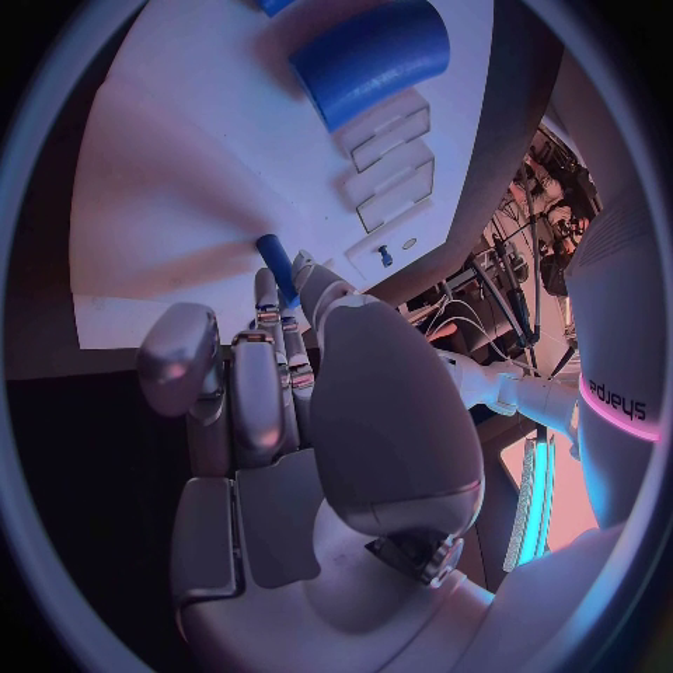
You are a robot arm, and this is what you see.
Query: So how far is the small blue peg @ (275,264) from pixel (480,218)?
A) 7.5 inches B) 15.3 inches
Result: B
Query: Please estimate how far pixel (340,189) lies from pixel (258,216).
A) 1.6 inches B) 2.5 inches C) 1.0 inches
Result: B
Query: Which sits in front relative to the camera, pixel (258,216) or pixel (480,218)?
A) pixel (480,218) B) pixel (258,216)
Result: B
Query: What's the distance to the small blue peg @ (275,264) from the camera position?
A) 8.3 inches B) 5.0 inches
Result: B
Query: What's the camera depth reading for pixel (229,304)?
A) 7.9 inches B) 17.1 inches C) 3.6 inches D) 1.7 inches
Result: A
Query: How far is pixel (393,220) from where the picture was taken?
A) 7.4 inches B) 15.3 inches
Result: A
Query: Please report the distance between the lens and pixel (461,233).
A) 12.1 inches B) 17.8 inches
Result: A
